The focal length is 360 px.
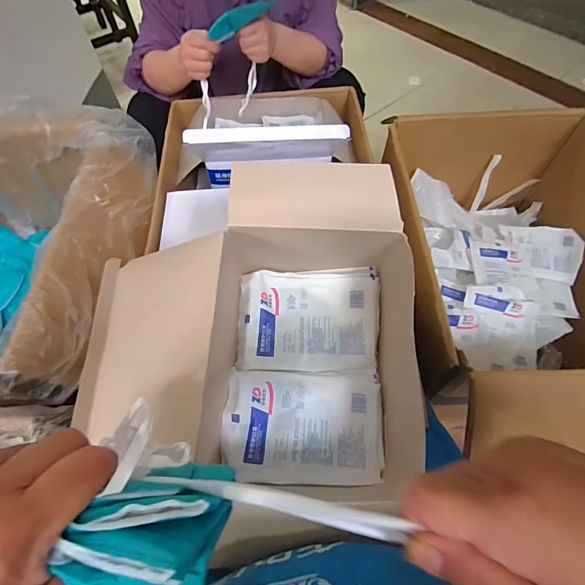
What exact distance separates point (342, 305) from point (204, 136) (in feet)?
1.109

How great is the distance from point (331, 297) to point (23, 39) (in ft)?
4.559

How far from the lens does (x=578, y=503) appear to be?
0.462ft

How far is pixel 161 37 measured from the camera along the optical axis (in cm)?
81.9

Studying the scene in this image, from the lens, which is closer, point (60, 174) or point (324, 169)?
point (324, 169)

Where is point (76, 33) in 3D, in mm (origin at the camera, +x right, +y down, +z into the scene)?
(-812, -972, 1365)

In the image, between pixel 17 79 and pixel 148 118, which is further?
pixel 17 79

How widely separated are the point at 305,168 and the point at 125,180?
1.697 ft

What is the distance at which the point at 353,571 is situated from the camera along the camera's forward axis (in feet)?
0.862

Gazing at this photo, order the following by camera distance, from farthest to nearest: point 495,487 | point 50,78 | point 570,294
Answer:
1. point 50,78
2. point 570,294
3. point 495,487

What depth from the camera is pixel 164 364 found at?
384mm

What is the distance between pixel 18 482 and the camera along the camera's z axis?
0.557 feet

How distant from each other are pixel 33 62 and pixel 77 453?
1.512 meters

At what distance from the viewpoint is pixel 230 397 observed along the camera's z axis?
449mm

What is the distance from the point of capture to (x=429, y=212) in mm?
902

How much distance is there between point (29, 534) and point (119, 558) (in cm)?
4.0

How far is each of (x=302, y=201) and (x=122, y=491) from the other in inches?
12.10

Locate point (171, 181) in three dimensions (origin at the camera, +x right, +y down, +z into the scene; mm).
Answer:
(-258, -236, 776)

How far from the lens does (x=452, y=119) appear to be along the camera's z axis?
82.4cm

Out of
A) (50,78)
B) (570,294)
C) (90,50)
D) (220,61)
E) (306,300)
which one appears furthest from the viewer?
(90,50)

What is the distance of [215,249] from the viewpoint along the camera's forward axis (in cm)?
38.9

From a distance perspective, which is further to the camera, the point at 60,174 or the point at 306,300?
the point at 60,174

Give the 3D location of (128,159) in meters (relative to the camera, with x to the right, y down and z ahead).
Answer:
(-0.345, -0.280, 0.766)
